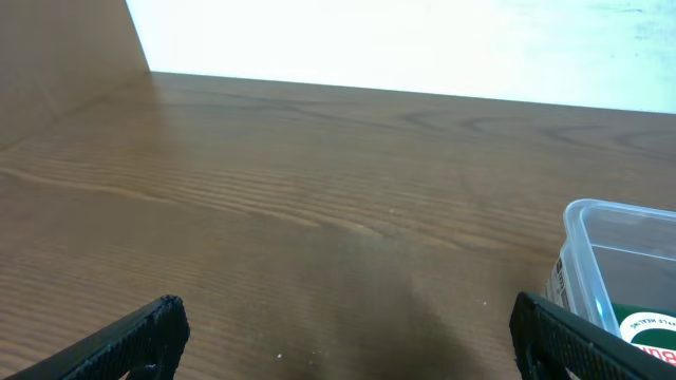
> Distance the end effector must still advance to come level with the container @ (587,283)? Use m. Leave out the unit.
0.062
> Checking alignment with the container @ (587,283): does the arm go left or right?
right
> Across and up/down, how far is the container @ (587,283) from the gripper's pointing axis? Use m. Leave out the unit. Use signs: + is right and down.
[0.124, 0.044]
